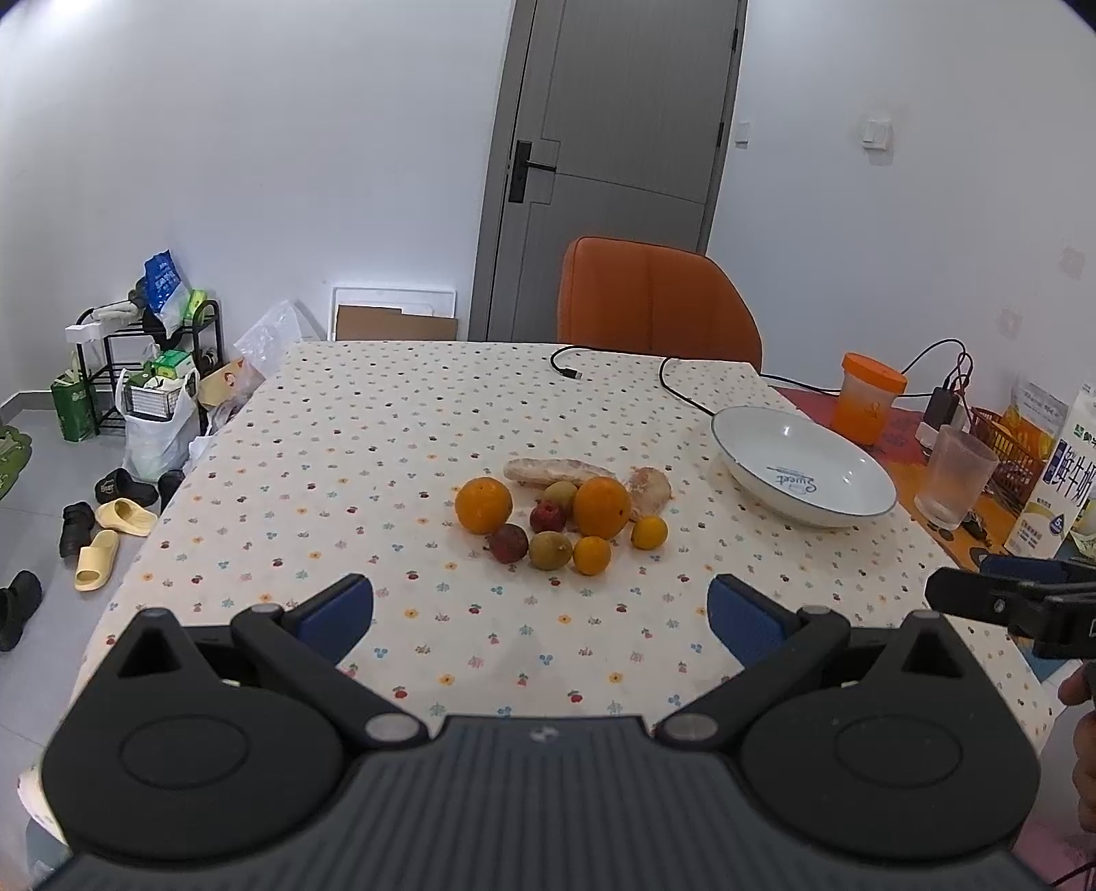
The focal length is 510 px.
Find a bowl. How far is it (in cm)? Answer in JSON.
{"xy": [786, 459], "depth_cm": 51.2}
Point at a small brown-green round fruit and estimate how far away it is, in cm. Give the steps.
Location: (549, 549)
Opposite edges: (529, 551), (572, 551)
Apparent size = 572 − 529 = 43 px
Real size ≈ 2.7 cm
Distance = focal length × real size ÷ apparent size = 510 × 2.7 ÷ 43 = 32.0 cm
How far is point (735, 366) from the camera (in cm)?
77.6
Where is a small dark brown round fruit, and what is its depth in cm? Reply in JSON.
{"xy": [507, 545], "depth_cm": 32.0}
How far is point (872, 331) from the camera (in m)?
1.073
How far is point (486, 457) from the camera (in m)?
0.440
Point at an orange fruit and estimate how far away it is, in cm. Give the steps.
Location: (485, 502)
Opposite edges: (457, 493), (508, 518)
Apparent size = √((508 − 457)² + (518 − 493)²) = 57 px
Real size ≈ 3.8 cm
Distance = focal length × real size ÷ apparent size = 510 × 3.8 ÷ 57 = 34.0 cm
